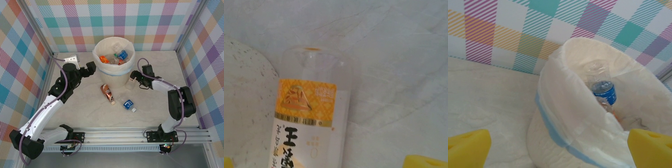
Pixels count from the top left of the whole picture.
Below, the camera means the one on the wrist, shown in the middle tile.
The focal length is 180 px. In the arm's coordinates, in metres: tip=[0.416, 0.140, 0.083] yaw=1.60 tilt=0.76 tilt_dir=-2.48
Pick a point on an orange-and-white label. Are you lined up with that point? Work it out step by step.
Orange-and-white label: pixel (305, 139)
Where the gripper would land if lowered straight down: (355, 147)
Gap right in the image ≈ -0.017 m
Gap up in the image ≈ 0.012 m
Image right, in the arm's axes = (cos(yaw), sin(yaw)) = (cos(1.60), sin(1.60)) = (-0.029, 1.000)
Image up, in the arm's axes = (-sin(yaw), cos(yaw)) = (-1.000, -0.029)
Move = gap right × image right + gap up × image up = -0.017 × (-0.029, 1.000) + 0.012 × (-1.000, -0.029) = (-0.012, -0.017) m
Target = tip + move = (0.416, 0.140) + (-0.012, -0.017) = (0.404, 0.123) m
Length of the move = √((-0.012)² + (-0.017)²) = 0.021 m
Lined up (within 0.02 m)? 0.021 ≥ 0.02, so no
